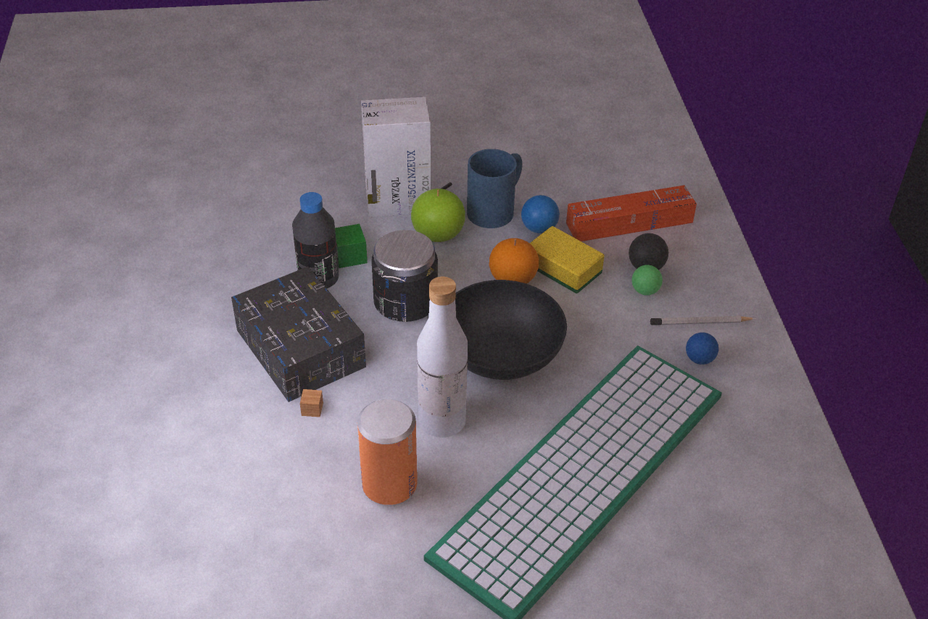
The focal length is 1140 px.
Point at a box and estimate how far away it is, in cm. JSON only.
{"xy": [631, 213], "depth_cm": 168.9}
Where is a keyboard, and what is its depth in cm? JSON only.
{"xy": [571, 484], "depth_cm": 135.7}
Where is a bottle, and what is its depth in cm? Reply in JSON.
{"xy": [315, 239], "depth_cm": 155.1}
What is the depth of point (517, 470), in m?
1.375
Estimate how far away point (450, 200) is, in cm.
165.4
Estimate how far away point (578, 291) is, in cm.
161.8
